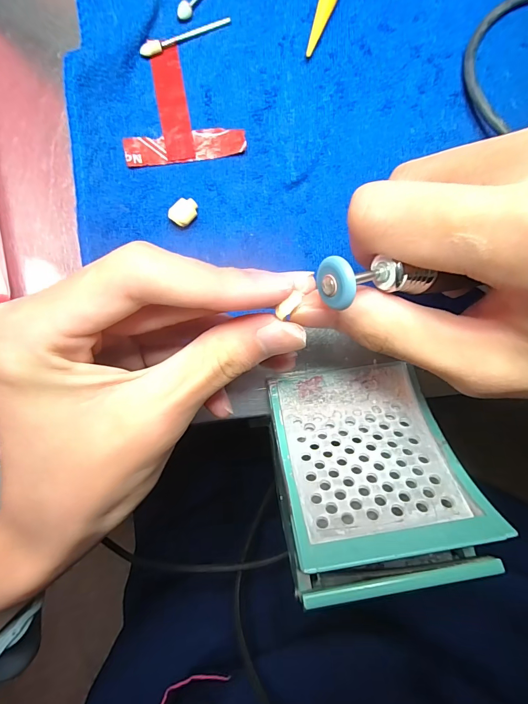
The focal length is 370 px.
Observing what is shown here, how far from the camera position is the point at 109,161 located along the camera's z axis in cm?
18.0

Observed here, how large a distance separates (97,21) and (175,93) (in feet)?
0.165

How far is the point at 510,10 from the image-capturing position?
0.187m

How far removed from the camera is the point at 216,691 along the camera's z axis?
214mm

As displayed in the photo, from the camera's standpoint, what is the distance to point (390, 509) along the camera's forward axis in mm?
143

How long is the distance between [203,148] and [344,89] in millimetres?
77

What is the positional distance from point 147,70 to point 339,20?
9.9cm

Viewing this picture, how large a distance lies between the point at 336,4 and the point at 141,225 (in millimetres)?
146

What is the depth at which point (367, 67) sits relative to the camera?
7.30 inches

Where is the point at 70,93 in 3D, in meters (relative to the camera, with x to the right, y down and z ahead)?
(-0.089, -0.119, 0.169)

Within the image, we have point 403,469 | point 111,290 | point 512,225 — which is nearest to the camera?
point 512,225

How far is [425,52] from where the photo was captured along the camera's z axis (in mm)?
187

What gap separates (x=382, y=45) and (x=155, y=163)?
13.0 centimetres

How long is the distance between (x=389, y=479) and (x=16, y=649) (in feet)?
0.803

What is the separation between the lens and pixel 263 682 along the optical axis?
0.210m

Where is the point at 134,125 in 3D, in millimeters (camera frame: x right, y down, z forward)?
(-64, -111, 180)

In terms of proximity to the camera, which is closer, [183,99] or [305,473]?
[305,473]

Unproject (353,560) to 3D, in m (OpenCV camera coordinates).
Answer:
(0.030, 0.069, 0.122)

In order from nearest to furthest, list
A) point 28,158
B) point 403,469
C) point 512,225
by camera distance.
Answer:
point 512,225
point 403,469
point 28,158

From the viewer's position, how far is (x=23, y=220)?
0.595 feet

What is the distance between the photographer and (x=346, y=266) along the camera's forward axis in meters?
0.096

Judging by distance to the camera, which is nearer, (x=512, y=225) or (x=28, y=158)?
(x=512, y=225)

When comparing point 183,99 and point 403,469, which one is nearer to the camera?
point 403,469
